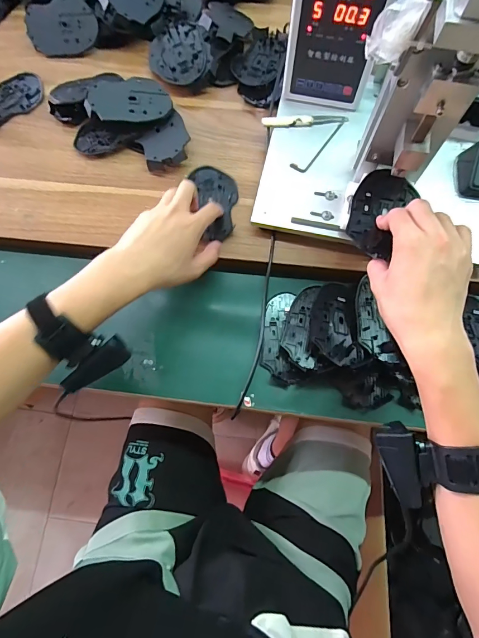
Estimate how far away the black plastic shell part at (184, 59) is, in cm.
53.8
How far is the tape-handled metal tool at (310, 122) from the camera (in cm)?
48.7
